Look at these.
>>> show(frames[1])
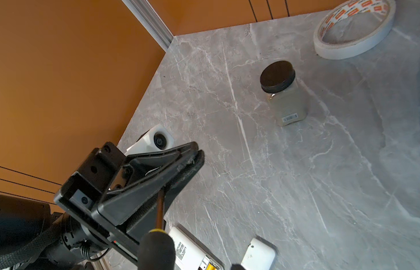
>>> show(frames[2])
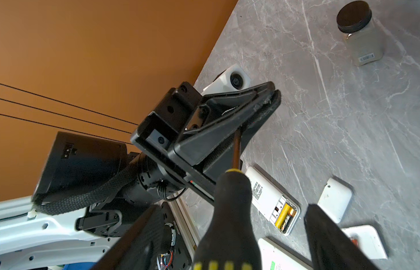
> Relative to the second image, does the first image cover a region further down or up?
up
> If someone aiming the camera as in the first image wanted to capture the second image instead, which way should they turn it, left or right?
left
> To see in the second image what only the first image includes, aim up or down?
up
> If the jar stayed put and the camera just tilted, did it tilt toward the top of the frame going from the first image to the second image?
no
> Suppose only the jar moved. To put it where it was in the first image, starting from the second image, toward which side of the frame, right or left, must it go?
left
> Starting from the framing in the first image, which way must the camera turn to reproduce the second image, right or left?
left
